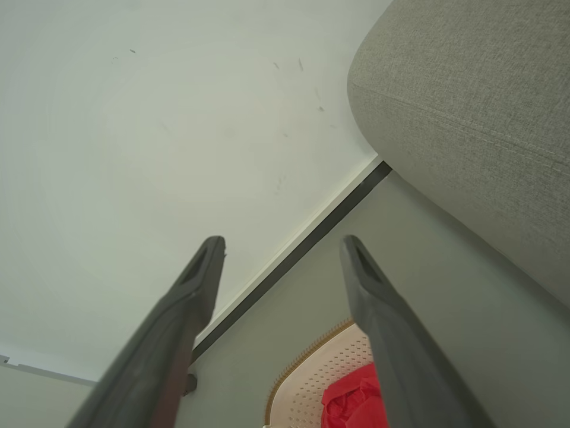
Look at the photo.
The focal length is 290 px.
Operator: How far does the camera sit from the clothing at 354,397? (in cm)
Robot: 44.9 centimeters
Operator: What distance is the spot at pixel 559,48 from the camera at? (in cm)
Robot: 18.7 centimeters
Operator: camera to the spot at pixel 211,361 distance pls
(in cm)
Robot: 92.8 centimeters
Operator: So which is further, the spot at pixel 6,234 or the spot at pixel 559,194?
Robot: The spot at pixel 6,234
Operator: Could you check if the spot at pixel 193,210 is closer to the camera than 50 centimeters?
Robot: No
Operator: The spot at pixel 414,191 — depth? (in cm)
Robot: 66.0 centimeters
